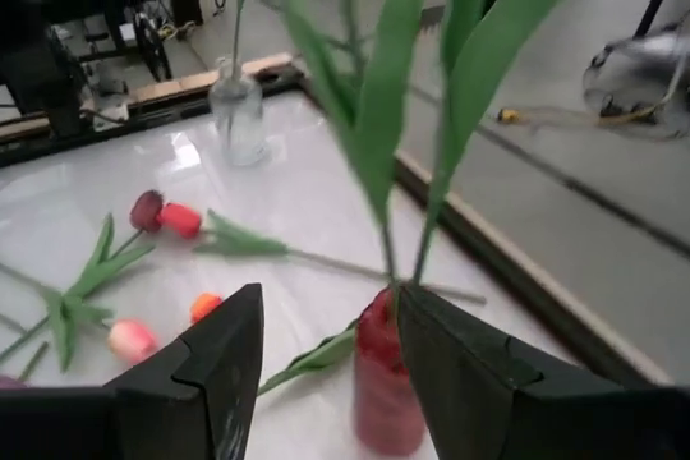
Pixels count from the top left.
The gap from the gripper tips to the red vase at [390, 422] is around 16.7 centimetres.
The TCP must translate sideways to align with the red tulip at [148, 205], by 16.4 centimetres left.
The distance from the fingertips to the pink tulip at [130, 340] is 26.3 centimetres.
